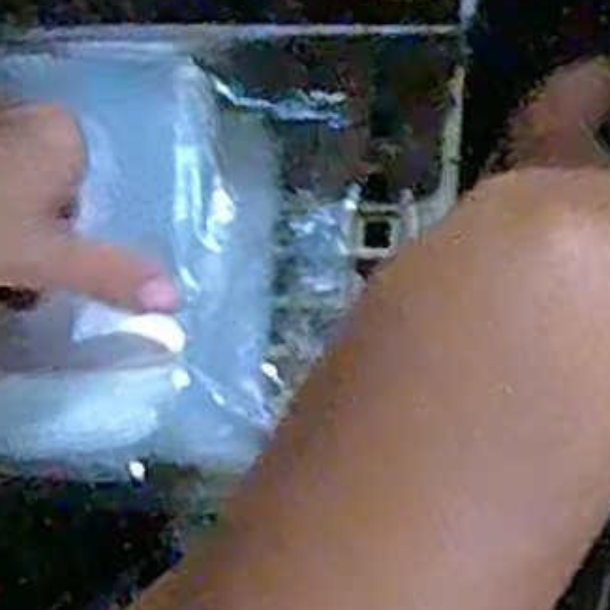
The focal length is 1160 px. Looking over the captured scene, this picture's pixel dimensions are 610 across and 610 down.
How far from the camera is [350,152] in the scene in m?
0.506

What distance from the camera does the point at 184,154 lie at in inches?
19.38

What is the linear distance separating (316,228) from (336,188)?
0.064 ft

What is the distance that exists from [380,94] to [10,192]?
0.557ft

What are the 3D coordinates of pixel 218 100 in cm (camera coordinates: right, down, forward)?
(-3.6, -8.6, 48.9)

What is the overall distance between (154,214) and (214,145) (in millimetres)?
39

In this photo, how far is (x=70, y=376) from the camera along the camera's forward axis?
18.53 inches

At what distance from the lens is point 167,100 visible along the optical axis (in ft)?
1.591

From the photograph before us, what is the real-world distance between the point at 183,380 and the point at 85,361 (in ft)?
0.125

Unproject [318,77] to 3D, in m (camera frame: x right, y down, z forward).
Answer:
(0.006, -0.097, 0.489)

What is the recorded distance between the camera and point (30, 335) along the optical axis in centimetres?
46.5

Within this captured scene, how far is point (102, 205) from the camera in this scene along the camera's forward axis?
484 millimetres

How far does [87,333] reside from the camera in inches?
18.48

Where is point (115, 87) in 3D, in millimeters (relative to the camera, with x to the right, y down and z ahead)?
(-76, -89, 479)

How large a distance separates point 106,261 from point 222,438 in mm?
94

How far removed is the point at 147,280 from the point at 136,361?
44 millimetres

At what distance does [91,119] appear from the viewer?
0.477 m

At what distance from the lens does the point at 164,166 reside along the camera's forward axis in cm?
49.0
